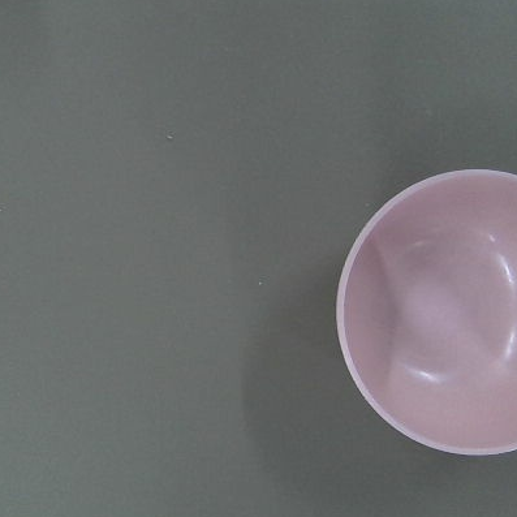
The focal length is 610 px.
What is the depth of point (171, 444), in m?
0.33
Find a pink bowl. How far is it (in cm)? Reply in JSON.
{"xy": [475, 304], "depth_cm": 33.1}
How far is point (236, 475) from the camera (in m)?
0.33
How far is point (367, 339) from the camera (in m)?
0.32
